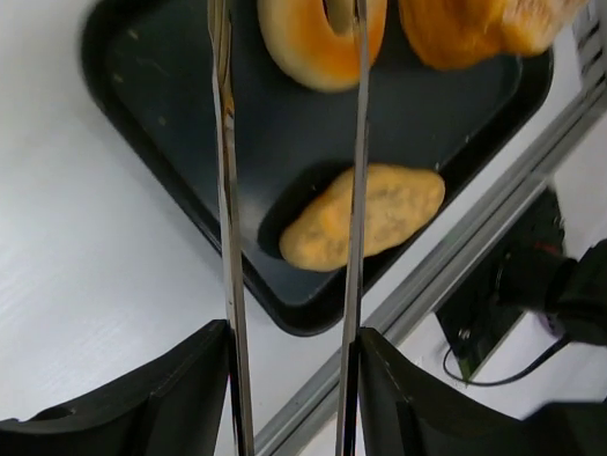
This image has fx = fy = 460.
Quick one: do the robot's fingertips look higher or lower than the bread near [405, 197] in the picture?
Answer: lower
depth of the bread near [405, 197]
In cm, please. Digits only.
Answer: 31.9
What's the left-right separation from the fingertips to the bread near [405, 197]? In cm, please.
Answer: right by 7.2
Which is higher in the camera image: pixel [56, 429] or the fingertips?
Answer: the fingertips
